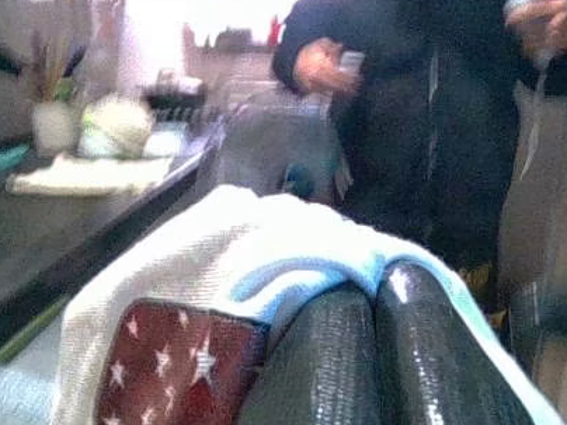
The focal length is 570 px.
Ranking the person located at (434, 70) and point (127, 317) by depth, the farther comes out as the person located at (434, 70).
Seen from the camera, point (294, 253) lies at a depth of 8.6cm.
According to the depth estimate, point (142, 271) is 11.3cm from the camera.
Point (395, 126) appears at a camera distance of 101.0cm.
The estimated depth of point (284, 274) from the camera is 8.4cm.
